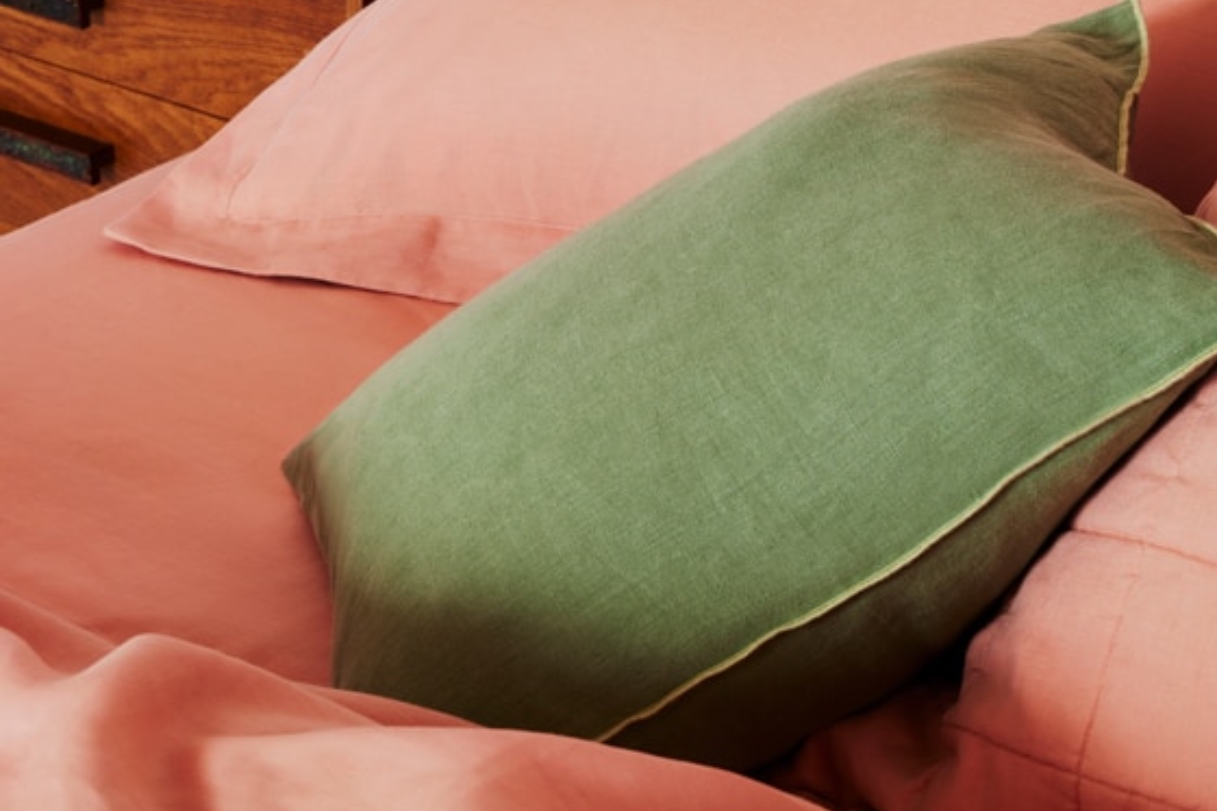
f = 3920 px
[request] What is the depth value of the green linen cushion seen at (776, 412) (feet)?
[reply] about 4.6 feet
